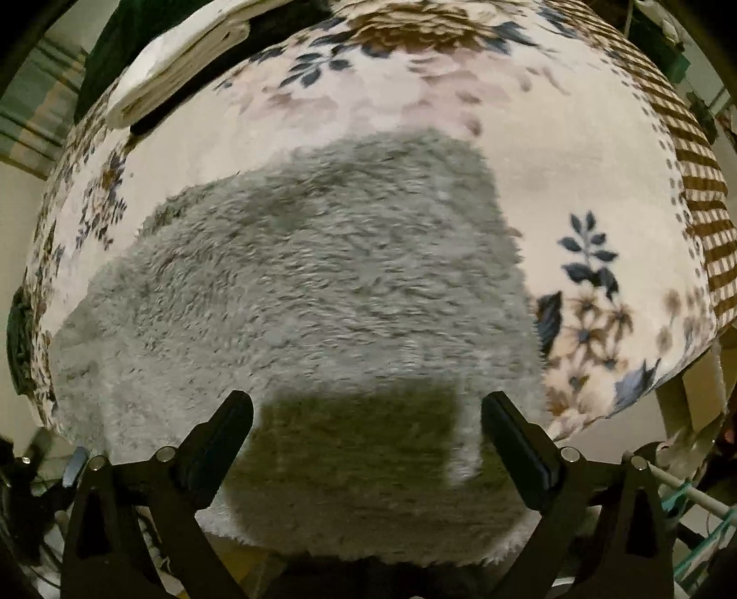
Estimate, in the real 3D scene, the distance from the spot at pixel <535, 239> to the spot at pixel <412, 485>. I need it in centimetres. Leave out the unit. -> 16.8
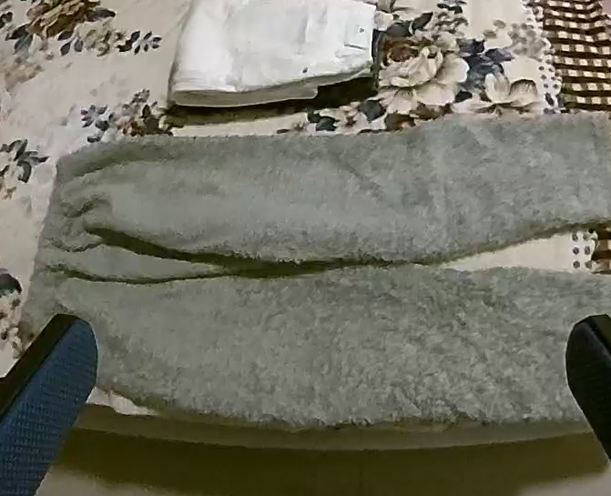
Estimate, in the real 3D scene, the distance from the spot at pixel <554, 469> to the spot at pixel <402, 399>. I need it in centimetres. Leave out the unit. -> 61.2
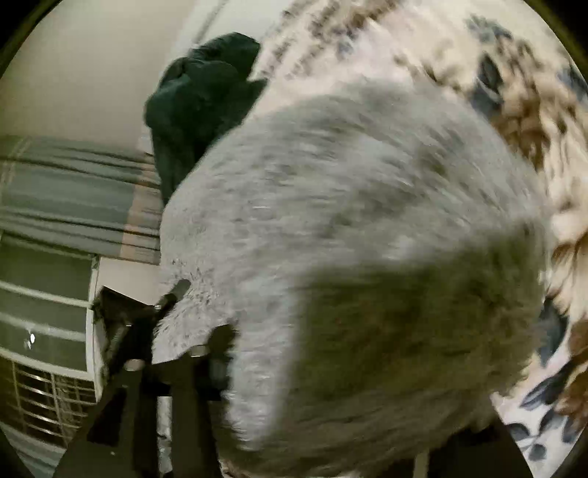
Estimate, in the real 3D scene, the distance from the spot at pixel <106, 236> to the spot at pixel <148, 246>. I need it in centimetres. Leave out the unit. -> 33.9
